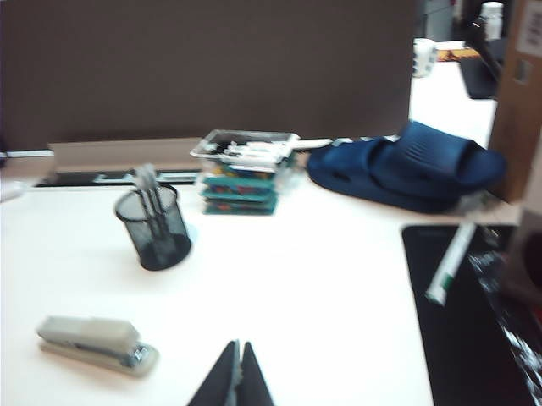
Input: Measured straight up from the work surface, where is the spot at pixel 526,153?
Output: ~9 cm
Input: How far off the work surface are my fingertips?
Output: ~31 cm
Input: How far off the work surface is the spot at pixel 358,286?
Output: ~0 cm
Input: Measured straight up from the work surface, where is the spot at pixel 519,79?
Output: ~19 cm
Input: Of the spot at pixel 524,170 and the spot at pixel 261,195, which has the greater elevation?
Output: the spot at pixel 524,170
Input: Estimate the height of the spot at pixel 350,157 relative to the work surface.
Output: ~6 cm
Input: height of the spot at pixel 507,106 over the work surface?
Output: ~14 cm
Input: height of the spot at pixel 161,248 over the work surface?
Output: ~4 cm
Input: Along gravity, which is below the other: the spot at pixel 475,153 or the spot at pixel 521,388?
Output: the spot at pixel 521,388
